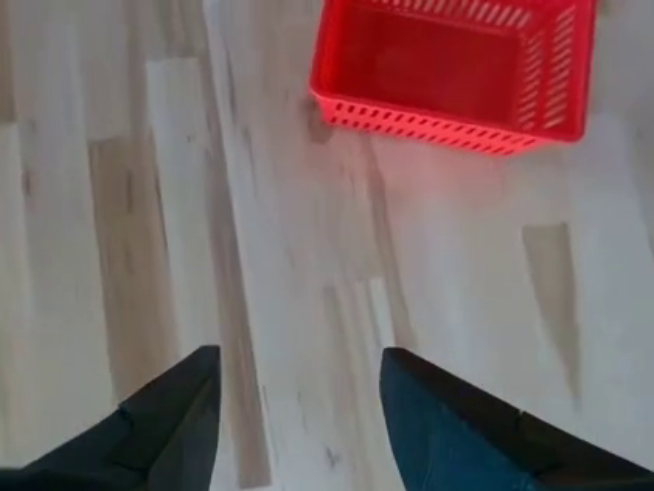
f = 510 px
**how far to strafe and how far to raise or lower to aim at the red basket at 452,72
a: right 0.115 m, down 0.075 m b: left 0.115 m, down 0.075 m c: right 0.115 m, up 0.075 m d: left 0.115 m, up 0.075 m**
c

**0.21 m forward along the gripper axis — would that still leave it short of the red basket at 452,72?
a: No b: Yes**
b

